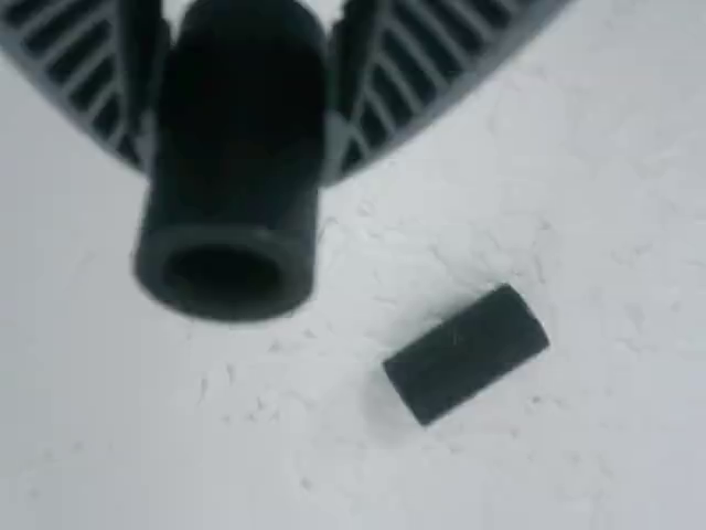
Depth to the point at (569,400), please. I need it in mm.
About 209 mm
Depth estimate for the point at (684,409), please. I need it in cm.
About 20.2 cm
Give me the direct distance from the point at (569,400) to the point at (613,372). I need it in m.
About 0.021 m
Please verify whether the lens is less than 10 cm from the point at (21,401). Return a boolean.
False
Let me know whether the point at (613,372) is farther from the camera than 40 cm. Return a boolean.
False
